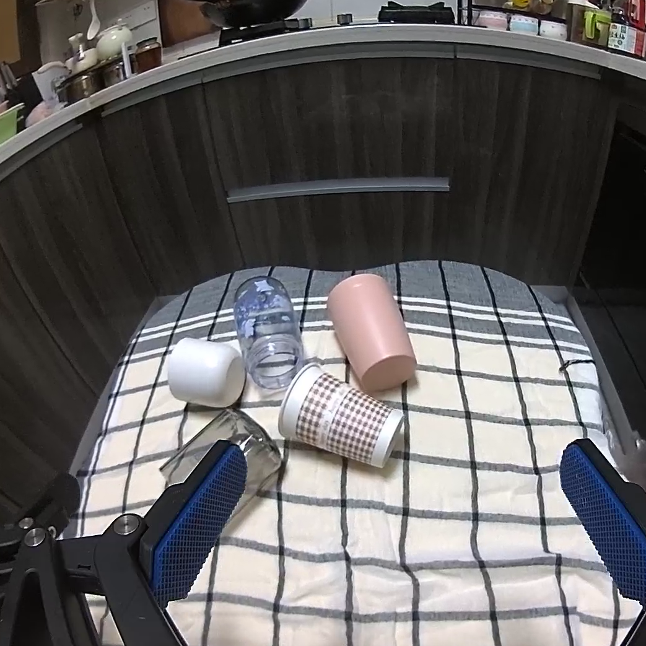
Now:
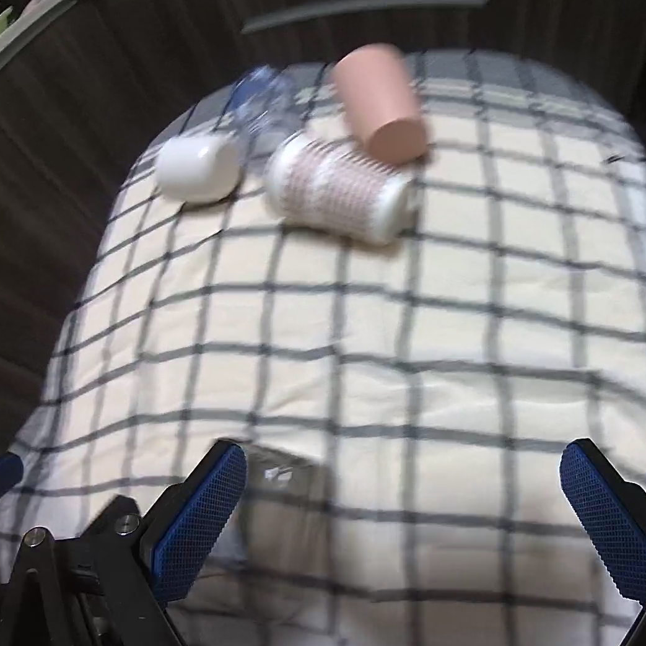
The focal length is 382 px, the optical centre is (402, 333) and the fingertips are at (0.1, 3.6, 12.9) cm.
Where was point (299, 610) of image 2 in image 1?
out of view
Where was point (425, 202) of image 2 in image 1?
[413, 425]
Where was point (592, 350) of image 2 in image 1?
[555, 537]
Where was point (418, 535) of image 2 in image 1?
out of view
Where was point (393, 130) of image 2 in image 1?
[386, 364]
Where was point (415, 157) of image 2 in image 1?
[402, 382]
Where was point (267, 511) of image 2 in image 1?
out of view
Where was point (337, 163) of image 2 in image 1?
[344, 401]
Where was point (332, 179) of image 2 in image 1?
[341, 417]
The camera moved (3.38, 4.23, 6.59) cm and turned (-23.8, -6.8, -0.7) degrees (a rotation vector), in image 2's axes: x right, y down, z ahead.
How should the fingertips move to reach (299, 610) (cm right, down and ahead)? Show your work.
Same point in image 1: out of view, so can't triangulate
Estimated depth ≈ 19.1 cm
Right of the camera ≈ -6.6 cm
Down from the camera ≈ 17.8 cm
From the fingertips = (right, down, depth) - fingertips = (-6.6, 17.8, 19.1) - (0.1, 3.6, 12.9) = (-6.7, 14.2, 6.2) cm
If I closed now, would that point be between the fingertips? no
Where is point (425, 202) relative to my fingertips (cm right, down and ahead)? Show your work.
Same point in image 1: (413, 425)
Lens distortion: too large to triangulate
Estimated depth ≈ 29.4 cm
Right of the camera ≈ 1.8 cm
Down from the camera ≈ -10.5 cm
From the fingertips = (right, down, depth) - fingertips = (1.8, -10.5, 29.4) - (0.1, 3.6, 12.9) = (1.7, -14.1, 16.5) cm
If I closed now, would that point be between the fingertips? no
